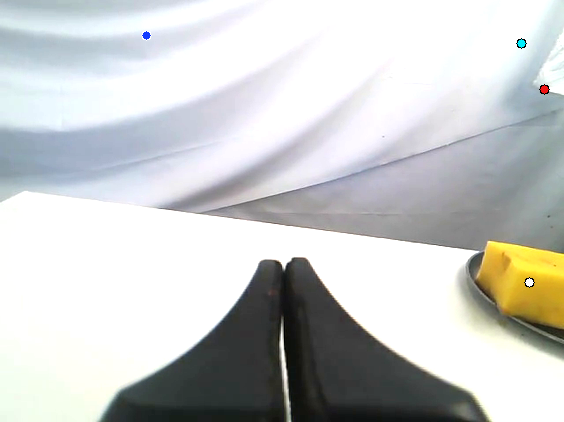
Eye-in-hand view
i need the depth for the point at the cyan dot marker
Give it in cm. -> 111.9 cm
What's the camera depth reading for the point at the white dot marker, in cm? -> 50.7 cm
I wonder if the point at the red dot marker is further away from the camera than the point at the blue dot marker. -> Yes
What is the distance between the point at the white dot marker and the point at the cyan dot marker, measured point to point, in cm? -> 84.7 cm
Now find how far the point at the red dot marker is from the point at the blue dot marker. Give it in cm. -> 101.6 cm
